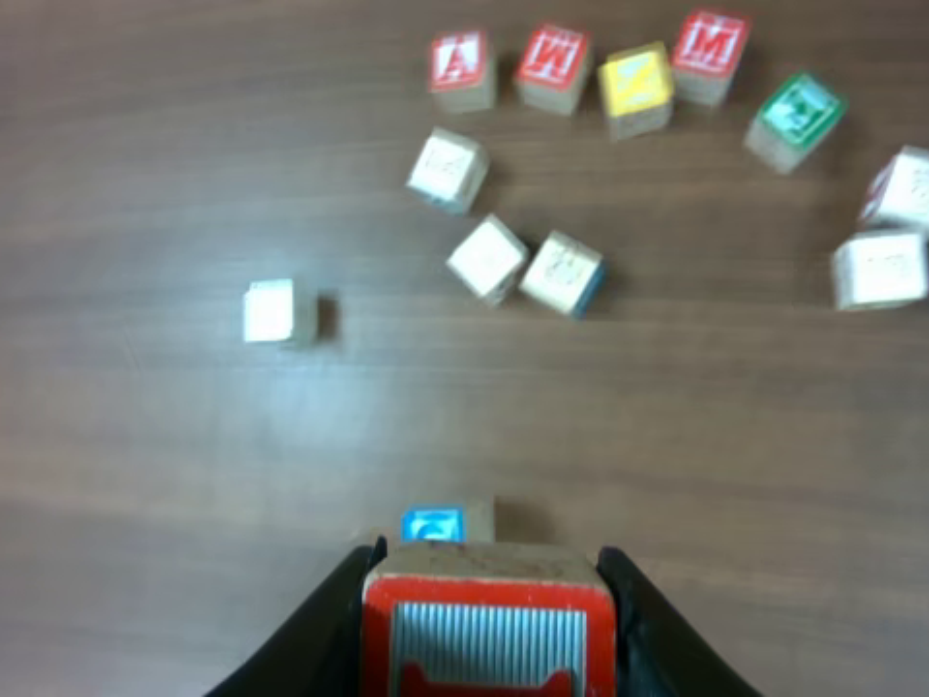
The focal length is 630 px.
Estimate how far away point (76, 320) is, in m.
0.431
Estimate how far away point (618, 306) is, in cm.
34.4
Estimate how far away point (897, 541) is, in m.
0.303
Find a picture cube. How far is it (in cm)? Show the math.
Location: (796, 119)
Edges: (770, 101), (819, 145)
Size in the image = √((819 − 770)² + (145 − 101)²) = 66 px
Real size ≈ 3.2 cm
Distance = focal length × real size / size in the image = 630 × 3.2 / 66 = 30.5 cm
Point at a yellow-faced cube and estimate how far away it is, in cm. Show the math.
Location: (637, 86)
Edges: (628, 50), (648, 131)
Size in the image = √((648 − 628)² + (131 − 50)²) = 83 px
Real size ≈ 4.2 cm
Distance = focal length × real size / size in the image = 630 × 4.2 / 83 = 31.9 cm
